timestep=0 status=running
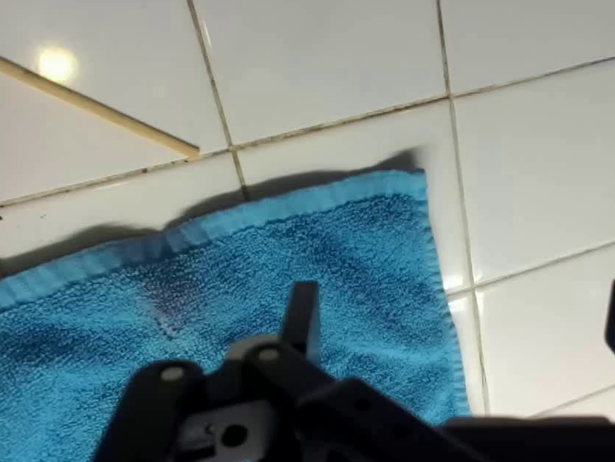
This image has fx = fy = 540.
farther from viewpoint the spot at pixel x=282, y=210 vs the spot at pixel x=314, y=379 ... the spot at pixel x=282, y=210
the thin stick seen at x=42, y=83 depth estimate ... 235 mm
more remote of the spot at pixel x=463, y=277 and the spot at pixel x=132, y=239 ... the spot at pixel x=463, y=277
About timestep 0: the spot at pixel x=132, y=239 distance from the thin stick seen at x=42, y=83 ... 75 mm
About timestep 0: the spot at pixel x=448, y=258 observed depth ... 299 mm
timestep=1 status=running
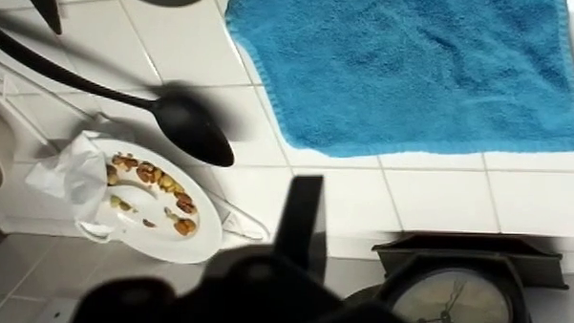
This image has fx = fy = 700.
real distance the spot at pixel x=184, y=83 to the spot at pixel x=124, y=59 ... 71 mm
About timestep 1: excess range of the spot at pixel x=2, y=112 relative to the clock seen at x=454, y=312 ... 247 mm
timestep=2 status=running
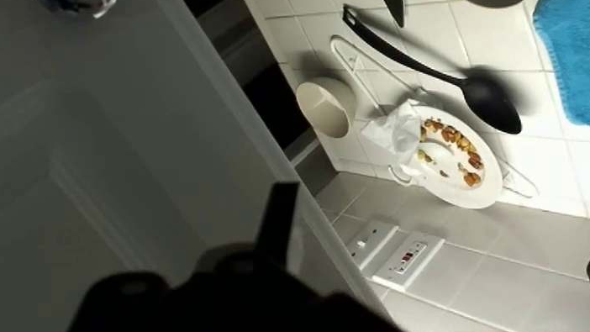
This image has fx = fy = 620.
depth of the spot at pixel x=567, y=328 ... 785 mm
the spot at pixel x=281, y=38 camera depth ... 1147 mm
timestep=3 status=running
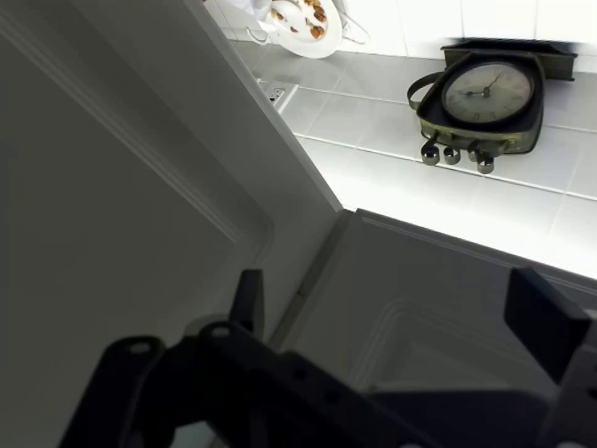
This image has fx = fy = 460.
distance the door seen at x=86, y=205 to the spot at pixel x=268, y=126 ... 124 mm
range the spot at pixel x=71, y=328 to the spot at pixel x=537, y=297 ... 216 mm
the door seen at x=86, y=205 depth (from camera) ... 223 mm
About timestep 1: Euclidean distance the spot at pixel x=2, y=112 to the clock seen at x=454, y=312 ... 624 mm
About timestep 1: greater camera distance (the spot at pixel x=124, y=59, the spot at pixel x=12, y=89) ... the spot at pixel x=12, y=89
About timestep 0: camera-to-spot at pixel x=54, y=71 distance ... 234 mm
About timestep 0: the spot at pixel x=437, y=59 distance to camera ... 260 mm
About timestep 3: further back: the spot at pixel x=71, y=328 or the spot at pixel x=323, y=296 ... the spot at pixel x=323, y=296
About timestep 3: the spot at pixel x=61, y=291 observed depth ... 227 mm
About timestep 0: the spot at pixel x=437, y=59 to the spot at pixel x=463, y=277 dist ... 123 mm
